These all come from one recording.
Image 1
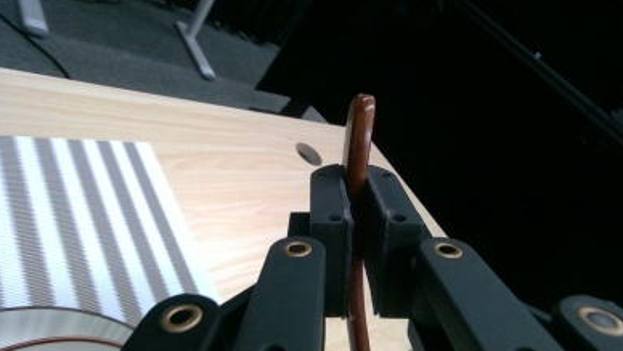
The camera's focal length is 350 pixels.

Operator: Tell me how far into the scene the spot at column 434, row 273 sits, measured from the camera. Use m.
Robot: Approximately 0.063 m.
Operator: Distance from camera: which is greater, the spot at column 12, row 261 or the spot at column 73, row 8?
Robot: The spot at column 73, row 8.
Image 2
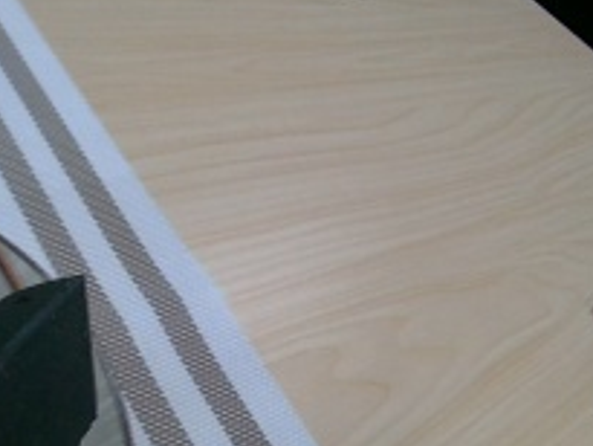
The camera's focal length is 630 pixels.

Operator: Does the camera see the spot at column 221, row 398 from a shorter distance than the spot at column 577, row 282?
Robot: Yes.
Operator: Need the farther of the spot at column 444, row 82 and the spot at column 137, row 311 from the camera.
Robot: The spot at column 444, row 82.
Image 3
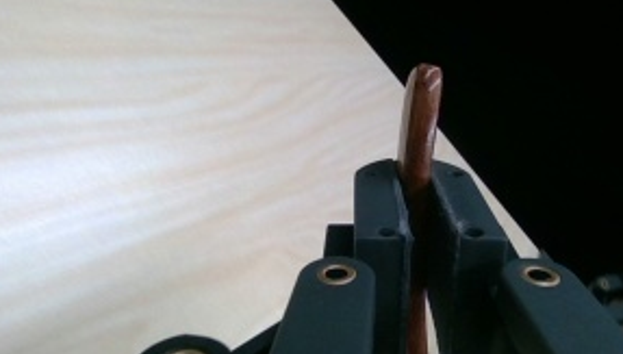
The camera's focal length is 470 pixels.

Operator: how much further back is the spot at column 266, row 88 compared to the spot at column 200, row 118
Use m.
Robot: Approximately 0.067 m.
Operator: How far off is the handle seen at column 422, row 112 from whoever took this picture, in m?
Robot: Approximately 0.093 m.
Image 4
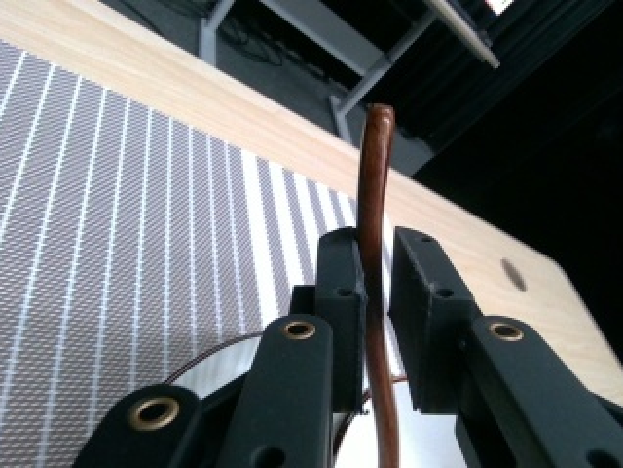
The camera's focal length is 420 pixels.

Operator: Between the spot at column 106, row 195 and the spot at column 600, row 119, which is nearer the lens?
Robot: The spot at column 106, row 195.
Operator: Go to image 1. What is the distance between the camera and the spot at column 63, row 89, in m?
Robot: Approximately 0.340 m.
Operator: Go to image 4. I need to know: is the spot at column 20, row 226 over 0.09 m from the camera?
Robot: Yes.
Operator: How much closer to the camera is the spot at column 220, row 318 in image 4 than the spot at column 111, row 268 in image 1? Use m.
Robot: 0.045 m.
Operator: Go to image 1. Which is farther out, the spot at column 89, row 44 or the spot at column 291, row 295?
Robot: The spot at column 89, row 44.
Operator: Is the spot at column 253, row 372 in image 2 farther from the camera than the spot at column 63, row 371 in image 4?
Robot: Yes.
